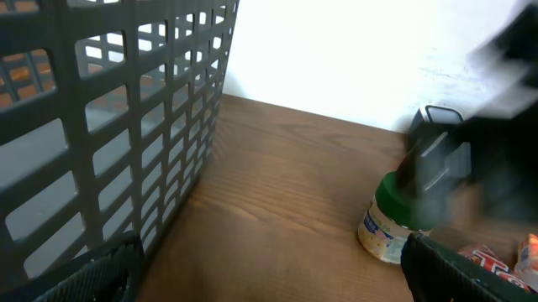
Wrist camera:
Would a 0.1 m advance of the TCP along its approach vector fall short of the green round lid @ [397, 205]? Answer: yes
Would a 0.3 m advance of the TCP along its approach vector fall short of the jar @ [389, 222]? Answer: no
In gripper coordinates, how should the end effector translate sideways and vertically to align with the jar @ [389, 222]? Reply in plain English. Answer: To center the jar @ [389, 222] on the tool axis, the gripper moves 12.0 cm to the right and 11.3 cm down.
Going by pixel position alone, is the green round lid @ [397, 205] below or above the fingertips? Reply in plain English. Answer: The green round lid @ [397, 205] appears above the fingertips in the image.
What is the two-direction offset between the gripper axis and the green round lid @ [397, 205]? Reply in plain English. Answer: To line the gripper up with the green round lid @ [397, 205] in its own frame, it should move 12.2 cm to the right and 9.0 cm down.
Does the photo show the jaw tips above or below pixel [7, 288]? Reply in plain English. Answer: In the photo, the jaw tips are above pixel [7, 288].
